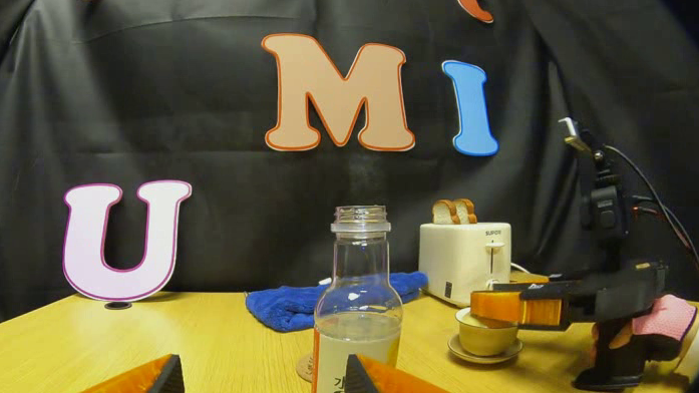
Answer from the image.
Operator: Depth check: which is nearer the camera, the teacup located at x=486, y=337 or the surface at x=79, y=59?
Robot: That would be the teacup located at x=486, y=337.
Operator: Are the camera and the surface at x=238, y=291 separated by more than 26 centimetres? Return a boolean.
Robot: True
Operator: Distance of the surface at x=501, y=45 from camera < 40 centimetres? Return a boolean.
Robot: False
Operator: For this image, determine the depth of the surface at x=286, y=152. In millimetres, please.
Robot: Roughly 665 millimetres.
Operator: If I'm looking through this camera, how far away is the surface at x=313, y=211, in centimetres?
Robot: Approximately 67.6 centimetres.
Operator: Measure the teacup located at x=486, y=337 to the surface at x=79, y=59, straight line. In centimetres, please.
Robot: I get 99.5 centimetres.
